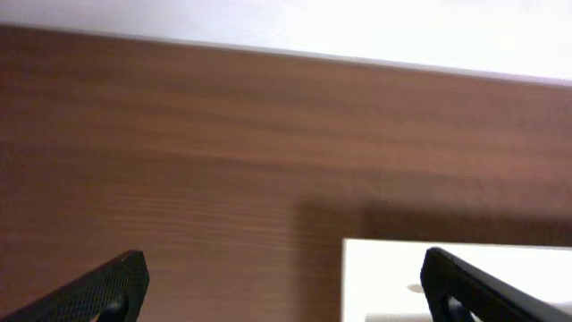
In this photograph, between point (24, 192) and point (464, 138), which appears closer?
point (24, 192)

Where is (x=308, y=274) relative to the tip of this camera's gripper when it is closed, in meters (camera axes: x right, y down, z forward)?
(0.025, 0.091, 0.226)

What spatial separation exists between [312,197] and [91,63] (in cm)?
31.6

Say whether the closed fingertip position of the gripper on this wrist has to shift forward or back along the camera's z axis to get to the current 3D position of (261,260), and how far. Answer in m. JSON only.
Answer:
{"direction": "forward", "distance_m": 0.224}

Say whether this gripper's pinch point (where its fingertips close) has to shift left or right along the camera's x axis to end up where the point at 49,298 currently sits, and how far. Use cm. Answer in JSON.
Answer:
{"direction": "left", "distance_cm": 5.1}

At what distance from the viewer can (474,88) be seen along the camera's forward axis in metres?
0.405

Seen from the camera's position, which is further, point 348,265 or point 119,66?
point 119,66

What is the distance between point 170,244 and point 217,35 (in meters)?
0.253

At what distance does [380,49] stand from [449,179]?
187 mm

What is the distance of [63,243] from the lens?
30.3 cm

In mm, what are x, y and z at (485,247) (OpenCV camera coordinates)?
(210, 90, 303)

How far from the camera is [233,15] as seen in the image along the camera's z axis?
32.3cm

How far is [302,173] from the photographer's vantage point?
348 millimetres

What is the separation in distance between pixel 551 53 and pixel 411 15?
203 millimetres

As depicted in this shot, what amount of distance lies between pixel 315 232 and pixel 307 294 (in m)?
0.068

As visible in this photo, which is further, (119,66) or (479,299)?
(119,66)

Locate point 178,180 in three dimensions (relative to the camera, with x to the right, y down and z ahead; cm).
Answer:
(-12.4, 2.1, 33.1)

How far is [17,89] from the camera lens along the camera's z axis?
1.105ft

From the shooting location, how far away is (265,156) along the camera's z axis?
1.143 ft

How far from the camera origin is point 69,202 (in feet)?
1.026

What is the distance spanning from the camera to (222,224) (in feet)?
1.064

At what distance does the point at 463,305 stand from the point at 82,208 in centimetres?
35.9

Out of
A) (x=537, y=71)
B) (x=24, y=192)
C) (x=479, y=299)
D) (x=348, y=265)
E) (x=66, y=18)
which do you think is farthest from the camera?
(x=537, y=71)

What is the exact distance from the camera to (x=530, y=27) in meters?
0.316

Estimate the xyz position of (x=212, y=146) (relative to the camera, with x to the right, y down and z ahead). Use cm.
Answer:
(-8.9, -1.9, 34.5)

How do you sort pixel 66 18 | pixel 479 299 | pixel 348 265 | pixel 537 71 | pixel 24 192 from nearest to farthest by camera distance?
pixel 479 299, pixel 348 265, pixel 24 192, pixel 66 18, pixel 537 71

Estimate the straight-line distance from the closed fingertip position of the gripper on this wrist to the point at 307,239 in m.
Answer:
0.243
